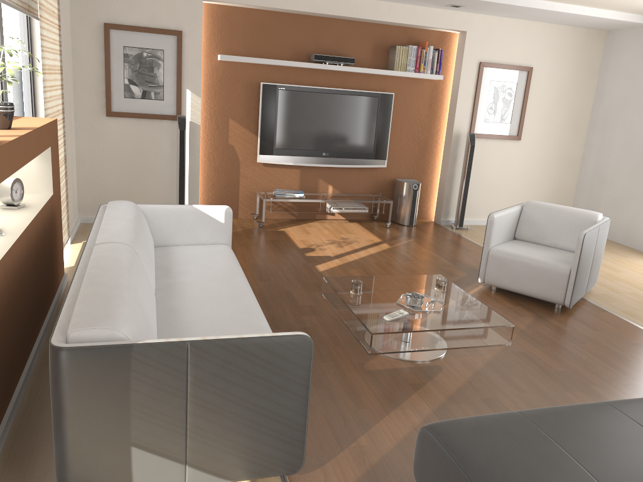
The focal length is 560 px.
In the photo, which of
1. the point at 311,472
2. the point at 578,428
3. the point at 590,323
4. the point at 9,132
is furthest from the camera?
the point at 590,323

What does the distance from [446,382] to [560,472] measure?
1.25 m

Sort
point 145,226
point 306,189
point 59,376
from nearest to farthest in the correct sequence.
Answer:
1. point 59,376
2. point 145,226
3. point 306,189

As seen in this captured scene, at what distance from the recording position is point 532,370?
337cm

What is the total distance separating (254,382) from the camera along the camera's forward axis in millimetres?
2053

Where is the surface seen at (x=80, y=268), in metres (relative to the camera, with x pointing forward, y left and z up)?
(2.56, 1.11, -0.13)

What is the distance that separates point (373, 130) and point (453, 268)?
2168mm

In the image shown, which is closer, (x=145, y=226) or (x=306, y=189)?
(x=145, y=226)

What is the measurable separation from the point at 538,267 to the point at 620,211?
3.15 meters

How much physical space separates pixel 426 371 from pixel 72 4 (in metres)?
4.67

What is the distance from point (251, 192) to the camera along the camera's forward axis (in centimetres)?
650

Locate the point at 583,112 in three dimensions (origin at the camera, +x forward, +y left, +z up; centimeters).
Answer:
(721, -338, 166)

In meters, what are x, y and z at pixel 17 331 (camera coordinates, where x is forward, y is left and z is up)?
(2.68, 1.46, -0.43)

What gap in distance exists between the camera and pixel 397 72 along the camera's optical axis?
6.40 m

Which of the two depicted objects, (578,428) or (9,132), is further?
(9,132)

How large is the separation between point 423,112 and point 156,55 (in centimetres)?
318

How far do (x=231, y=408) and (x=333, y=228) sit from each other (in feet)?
14.7

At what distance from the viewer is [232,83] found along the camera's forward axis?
6105 mm

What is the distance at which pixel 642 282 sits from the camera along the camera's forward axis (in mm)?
5315

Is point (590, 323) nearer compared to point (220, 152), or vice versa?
point (590, 323)

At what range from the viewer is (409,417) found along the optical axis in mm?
2776

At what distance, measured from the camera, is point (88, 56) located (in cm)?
542

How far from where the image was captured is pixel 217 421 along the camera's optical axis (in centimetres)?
205
